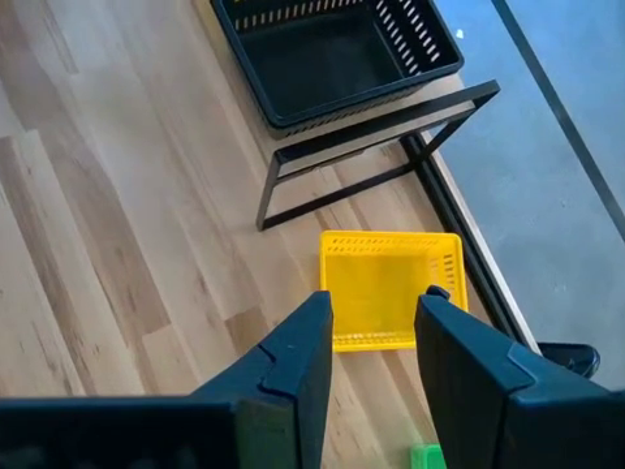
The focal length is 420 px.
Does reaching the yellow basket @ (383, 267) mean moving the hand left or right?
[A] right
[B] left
A
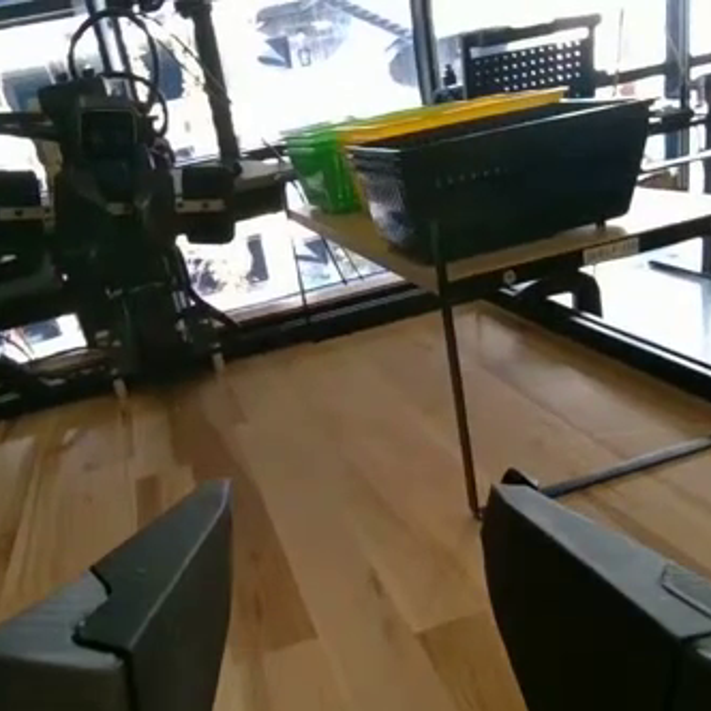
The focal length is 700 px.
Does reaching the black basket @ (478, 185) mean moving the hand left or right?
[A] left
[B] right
B
